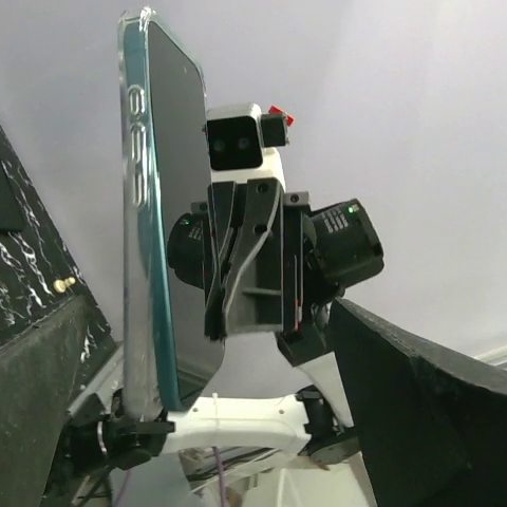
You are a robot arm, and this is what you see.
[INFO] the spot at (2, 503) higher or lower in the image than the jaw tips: lower
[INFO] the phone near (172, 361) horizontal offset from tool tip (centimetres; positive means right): -1.3
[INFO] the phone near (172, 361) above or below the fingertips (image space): below
